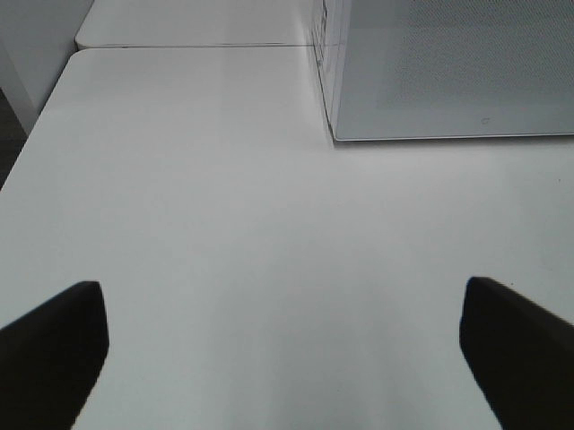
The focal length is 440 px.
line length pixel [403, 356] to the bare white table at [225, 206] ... 22.2 cm
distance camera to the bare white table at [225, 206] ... 46.1 cm
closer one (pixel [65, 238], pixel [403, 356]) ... pixel [403, 356]
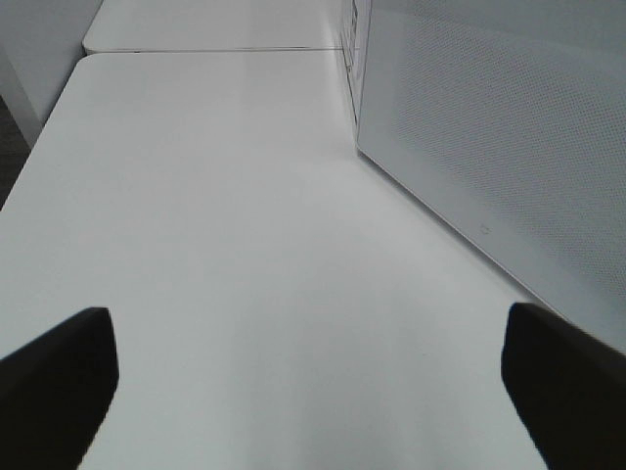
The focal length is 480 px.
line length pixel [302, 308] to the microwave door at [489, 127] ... 20.4 cm
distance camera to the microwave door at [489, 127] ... 36.5 cm
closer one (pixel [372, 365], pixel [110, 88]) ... pixel [372, 365]
